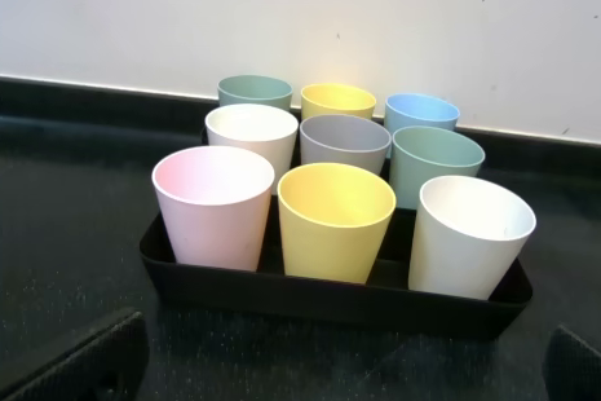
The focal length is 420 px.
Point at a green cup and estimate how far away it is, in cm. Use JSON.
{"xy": [263, 88], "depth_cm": 44.8}
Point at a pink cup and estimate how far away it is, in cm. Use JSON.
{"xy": [211, 179], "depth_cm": 29.9}
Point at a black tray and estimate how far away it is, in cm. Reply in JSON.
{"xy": [378, 304], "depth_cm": 28.6}
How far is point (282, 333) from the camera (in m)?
0.29
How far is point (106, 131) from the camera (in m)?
0.50
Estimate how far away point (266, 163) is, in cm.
28.9
